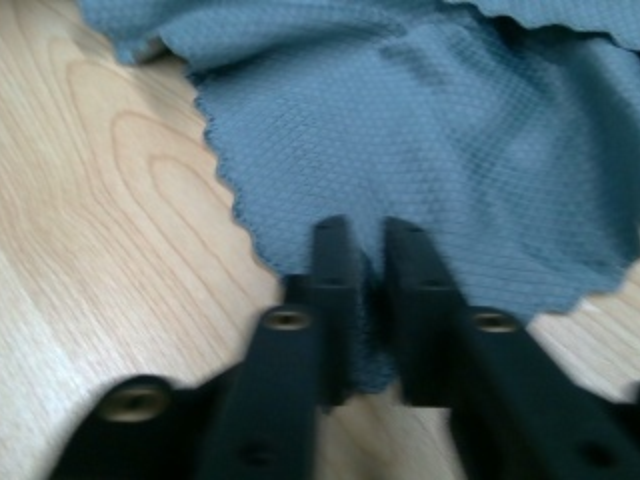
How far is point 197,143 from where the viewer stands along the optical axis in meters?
0.13

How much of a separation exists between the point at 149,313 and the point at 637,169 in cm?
12.3

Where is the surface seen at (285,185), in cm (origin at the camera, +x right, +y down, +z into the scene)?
(-0.9, -1.4, 11.1)

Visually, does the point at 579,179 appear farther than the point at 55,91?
No

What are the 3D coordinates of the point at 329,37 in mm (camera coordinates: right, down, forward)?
(3, -63, 135)

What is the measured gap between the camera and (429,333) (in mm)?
74

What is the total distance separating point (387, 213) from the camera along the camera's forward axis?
10.6 cm

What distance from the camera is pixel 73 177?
12.7 centimetres

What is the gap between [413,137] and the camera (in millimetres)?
118

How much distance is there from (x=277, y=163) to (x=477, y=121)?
5.7 centimetres

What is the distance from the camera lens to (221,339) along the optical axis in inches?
4.19

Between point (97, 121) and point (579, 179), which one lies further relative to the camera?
point (97, 121)

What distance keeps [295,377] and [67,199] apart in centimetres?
9.9

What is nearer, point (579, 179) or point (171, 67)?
point (579, 179)

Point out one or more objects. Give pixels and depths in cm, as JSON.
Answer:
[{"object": "cloth", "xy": [467, 151], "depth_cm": 11.6}]

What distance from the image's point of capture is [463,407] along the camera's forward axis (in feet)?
0.21

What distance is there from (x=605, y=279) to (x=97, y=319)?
131mm

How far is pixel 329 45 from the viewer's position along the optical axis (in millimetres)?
136
